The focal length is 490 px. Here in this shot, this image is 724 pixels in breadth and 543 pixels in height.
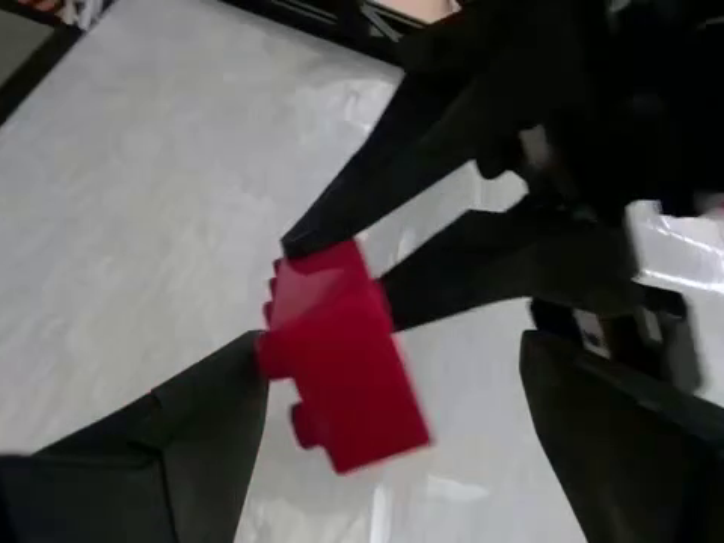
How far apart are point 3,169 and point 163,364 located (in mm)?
176

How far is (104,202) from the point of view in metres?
0.325

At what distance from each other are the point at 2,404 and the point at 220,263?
14.4 cm

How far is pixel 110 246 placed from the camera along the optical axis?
0.309m

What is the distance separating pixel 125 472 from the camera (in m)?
0.052

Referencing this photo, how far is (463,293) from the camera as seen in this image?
0.411ft

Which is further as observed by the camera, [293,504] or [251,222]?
[251,222]

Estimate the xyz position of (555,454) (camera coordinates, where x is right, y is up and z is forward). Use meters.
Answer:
(0.036, -0.034, 0.093)

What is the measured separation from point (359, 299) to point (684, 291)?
1.591ft

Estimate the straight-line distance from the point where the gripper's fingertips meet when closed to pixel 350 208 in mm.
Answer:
34

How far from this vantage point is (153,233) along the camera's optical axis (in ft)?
1.063

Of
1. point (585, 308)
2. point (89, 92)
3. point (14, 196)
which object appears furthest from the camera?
point (89, 92)

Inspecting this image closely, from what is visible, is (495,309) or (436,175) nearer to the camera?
(436,175)

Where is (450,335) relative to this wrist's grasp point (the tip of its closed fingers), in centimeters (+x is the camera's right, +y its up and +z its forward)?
(5.6, -2.8, 24.5)

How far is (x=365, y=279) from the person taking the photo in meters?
0.084

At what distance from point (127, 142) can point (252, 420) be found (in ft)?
1.080

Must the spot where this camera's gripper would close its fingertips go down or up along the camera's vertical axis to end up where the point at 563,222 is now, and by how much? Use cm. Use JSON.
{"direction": "up", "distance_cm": 3.2}

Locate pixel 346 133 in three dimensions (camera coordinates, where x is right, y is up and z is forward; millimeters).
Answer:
(-14, 123, 437)

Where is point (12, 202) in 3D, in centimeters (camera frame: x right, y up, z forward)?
(-22.4, 4.4, 30.4)

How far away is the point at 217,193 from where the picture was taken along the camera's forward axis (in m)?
0.358

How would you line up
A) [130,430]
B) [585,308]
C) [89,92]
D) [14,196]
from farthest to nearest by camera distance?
[89,92] > [14,196] > [585,308] > [130,430]

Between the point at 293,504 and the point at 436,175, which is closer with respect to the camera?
the point at 436,175

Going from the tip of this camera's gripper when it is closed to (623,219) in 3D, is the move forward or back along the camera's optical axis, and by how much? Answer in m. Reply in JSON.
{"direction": "forward", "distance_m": 0.032}

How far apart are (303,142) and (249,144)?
0.153ft

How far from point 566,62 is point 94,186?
0.319 meters

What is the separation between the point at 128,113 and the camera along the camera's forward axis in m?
0.374

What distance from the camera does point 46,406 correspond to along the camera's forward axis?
0.249m
